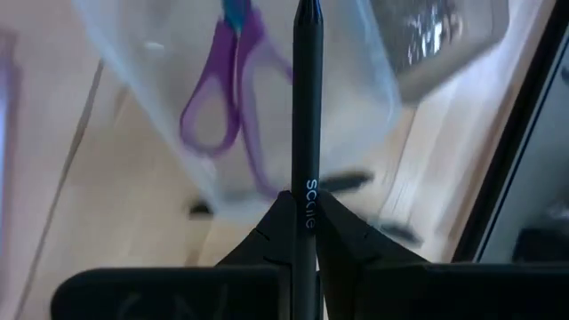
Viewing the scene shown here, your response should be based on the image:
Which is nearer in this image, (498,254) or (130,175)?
(130,175)

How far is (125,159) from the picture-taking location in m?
0.166

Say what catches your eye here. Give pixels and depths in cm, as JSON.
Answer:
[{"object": "black pen", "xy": [308, 116], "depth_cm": 10.1}]

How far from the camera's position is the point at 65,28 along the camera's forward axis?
143 mm

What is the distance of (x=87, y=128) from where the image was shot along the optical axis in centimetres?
15.6

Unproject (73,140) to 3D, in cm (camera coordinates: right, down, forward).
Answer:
(-11.4, -1.1, 15.4)

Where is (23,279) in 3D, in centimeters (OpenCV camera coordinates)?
(-14.4, 6.6, 15.8)

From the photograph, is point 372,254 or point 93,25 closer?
point 372,254

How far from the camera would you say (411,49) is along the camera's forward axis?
231 mm

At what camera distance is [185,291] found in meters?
0.033

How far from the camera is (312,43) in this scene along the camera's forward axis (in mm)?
96

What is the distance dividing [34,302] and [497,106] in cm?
41.1

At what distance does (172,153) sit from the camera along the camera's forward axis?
0.176 metres

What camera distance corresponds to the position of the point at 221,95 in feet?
0.588

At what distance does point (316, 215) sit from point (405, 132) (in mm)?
191

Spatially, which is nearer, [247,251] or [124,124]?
[247,251]

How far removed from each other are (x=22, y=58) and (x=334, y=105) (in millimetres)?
181

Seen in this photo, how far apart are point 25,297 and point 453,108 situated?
1.139ft
